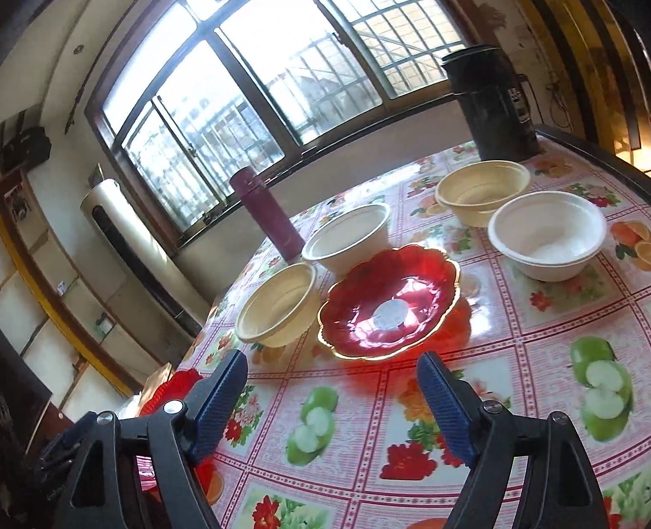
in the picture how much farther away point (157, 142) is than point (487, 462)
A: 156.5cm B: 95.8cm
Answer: A: 156.5cm
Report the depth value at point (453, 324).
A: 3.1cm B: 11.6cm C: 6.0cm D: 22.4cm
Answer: D: 22.4cm
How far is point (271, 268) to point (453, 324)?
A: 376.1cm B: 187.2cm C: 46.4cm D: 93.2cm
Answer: C: 46.4cm
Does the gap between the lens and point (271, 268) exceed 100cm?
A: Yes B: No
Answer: B: No
